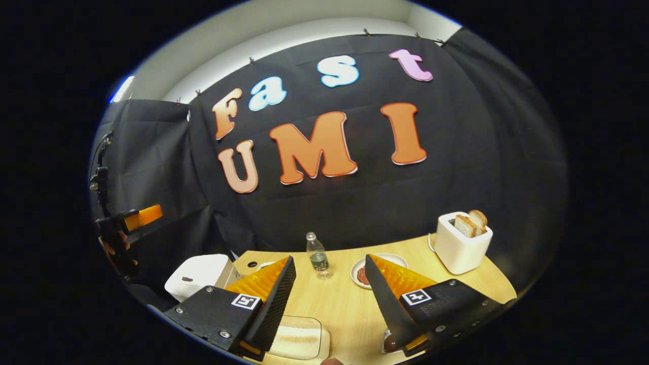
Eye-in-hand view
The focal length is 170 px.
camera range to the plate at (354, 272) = 516 mm
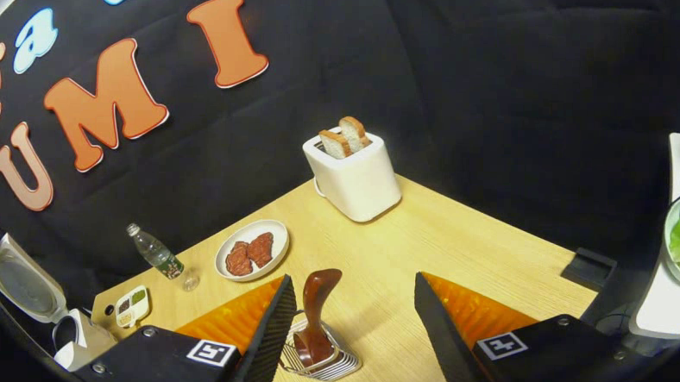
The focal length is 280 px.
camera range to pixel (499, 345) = 68 mm
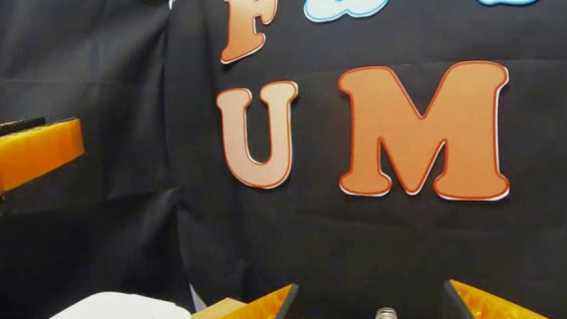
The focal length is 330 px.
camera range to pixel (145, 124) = 1214 mm
